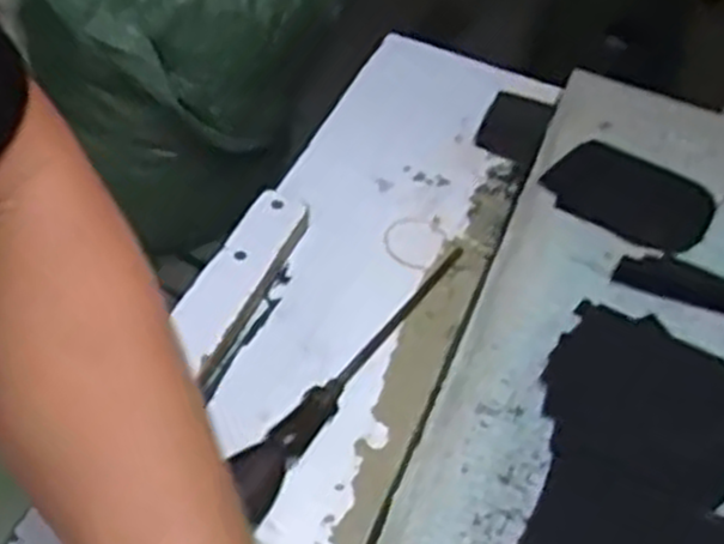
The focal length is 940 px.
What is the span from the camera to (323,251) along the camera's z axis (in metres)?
0.65

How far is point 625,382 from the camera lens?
0.55m

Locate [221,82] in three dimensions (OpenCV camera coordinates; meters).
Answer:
(-0.218, -0.296, 1.460)

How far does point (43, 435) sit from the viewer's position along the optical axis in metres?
0.34

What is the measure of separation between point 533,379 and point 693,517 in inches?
4.35

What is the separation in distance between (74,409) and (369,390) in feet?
0.84

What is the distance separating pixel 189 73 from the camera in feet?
4.83

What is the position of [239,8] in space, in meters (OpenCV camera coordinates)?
(-0.185, -0.398, 1.420)

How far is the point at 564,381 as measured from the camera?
54.4 cm

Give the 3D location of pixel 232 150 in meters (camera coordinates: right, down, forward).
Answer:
(-0.190, -0.179, 1.381)

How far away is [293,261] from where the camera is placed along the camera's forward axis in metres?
0.64

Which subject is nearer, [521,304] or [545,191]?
[521,304]

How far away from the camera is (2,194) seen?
33.2 centimetres

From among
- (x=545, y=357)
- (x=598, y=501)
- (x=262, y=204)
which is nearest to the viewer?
(x=598, y=501)

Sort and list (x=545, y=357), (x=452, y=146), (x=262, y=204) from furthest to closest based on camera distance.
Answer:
(x=452, y=146), (x=262, y=204), (x=545, y=357)

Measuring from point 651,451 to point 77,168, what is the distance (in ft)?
1.14

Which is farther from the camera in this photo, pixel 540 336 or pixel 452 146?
pixel 452 146

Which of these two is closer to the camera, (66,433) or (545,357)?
(66,433)

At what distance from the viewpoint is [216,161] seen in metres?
1.34

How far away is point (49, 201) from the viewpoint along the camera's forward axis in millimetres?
337

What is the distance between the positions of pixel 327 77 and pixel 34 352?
1.18 m

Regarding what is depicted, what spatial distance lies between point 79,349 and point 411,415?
0.877ft

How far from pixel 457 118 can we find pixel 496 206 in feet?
0.37
